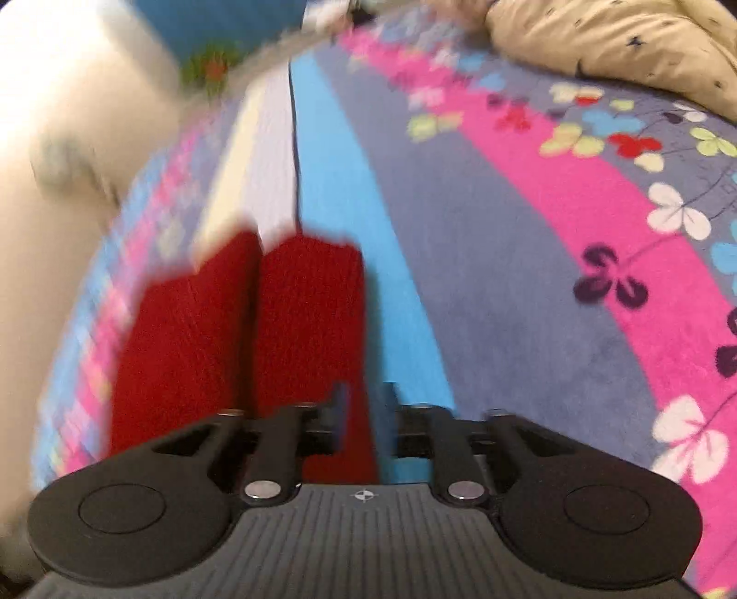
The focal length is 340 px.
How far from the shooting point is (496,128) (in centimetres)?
35.9

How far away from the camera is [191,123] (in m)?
1.667

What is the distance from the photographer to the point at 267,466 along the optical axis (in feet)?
0.213

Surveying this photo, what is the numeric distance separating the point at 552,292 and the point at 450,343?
3.27 inches

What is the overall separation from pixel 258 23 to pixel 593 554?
2.750 m

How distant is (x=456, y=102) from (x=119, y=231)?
1.060 metres

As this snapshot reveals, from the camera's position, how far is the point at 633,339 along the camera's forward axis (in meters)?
0.175

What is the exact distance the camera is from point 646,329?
0.566 feet

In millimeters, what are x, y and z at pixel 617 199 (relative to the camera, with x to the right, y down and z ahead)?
(224, -97, 234)

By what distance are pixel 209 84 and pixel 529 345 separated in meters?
2.167

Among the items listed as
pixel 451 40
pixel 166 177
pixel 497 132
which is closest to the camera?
pixel 497 132

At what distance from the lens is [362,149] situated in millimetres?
453

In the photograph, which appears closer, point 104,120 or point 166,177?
point 166,177

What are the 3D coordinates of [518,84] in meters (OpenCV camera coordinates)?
(0.239, -0.347, 0.411)

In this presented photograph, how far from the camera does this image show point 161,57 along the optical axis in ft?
5.195

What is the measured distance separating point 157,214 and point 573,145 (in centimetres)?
90.4

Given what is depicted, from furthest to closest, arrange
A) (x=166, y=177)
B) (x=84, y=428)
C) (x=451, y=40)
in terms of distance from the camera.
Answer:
(x=166, y=177) > (x=451, y=40) > (x=84, y=428)

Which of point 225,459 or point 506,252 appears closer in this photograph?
point 225,459

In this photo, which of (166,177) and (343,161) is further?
(166,177)

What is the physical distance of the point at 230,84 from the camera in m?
1.559

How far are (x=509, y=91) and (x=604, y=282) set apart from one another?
1.210ft

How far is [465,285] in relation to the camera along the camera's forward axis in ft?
0.839

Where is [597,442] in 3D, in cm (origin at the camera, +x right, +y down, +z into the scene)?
(13.6, 7.8, 15.7)
